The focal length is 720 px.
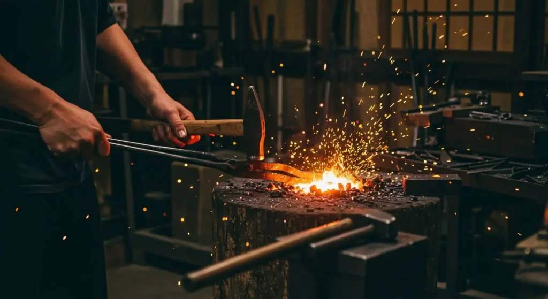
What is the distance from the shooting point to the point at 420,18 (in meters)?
5.67

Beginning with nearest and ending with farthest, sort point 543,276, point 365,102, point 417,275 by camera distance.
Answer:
1. point 417,275
2. point 543,276
3. point 365,102

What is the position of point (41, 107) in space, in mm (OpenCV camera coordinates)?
(-634, -114, 1958)

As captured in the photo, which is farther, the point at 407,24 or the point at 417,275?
the point at 407,24

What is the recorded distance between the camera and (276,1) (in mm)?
6406

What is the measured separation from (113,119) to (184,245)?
208cm

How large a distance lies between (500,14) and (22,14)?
4.02 m

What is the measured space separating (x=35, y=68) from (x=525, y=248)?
215 cm

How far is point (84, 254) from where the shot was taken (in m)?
2.24

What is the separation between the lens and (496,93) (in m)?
5.07

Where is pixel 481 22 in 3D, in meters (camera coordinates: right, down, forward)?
(1.56, -0.96, 5.40)

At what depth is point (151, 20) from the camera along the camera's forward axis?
6082 millimetres

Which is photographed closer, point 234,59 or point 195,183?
point 195,183

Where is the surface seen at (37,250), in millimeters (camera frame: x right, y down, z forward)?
(-688, 292, 2084)

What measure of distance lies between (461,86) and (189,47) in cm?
199

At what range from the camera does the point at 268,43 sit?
6.02 metres

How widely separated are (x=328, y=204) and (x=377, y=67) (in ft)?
11.3

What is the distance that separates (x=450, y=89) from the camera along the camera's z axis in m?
5.25

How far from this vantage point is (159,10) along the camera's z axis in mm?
6191

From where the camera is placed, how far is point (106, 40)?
8.23 ft

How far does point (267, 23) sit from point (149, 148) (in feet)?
13.0

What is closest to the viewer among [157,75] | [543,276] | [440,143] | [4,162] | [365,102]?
[4,162]

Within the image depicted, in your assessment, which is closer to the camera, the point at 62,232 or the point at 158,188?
the point at 62,232
